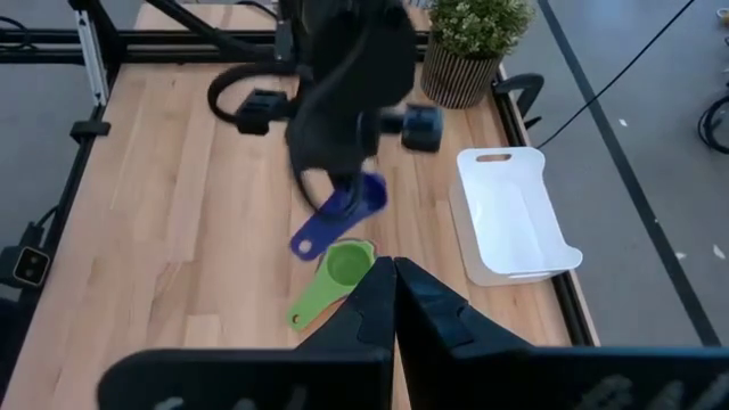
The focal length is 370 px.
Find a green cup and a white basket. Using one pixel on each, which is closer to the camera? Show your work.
Green cup: at (347, 260), depth ≈ 48.5 cm
White basket: at (515, 249), depth ≈ 56.6 cm
Compare the depths: 48.5 < 56.6
Closer to the camera: green cup
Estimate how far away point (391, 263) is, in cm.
10.0
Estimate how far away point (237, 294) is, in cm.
51.3
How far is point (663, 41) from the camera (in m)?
2.24
